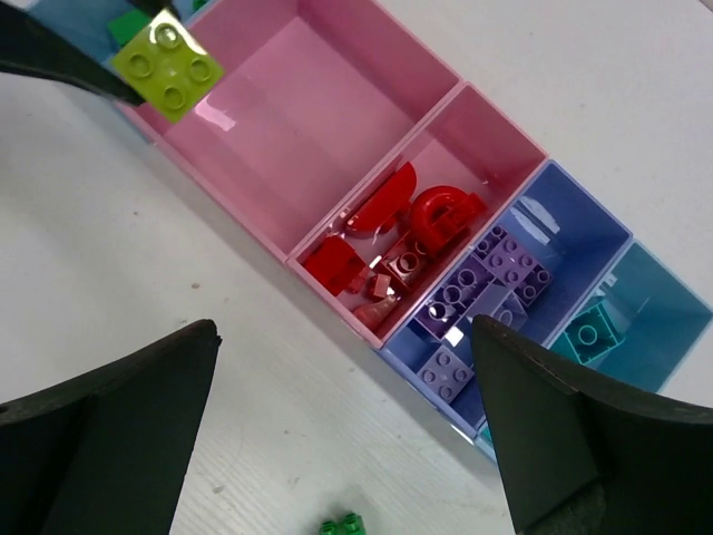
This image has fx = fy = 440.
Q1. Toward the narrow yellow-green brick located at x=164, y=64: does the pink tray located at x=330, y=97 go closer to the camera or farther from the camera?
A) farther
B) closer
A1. B) closer

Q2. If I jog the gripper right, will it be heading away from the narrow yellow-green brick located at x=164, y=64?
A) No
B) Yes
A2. B) Yes

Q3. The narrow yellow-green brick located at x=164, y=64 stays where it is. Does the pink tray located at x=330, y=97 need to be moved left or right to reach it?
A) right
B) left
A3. B) left

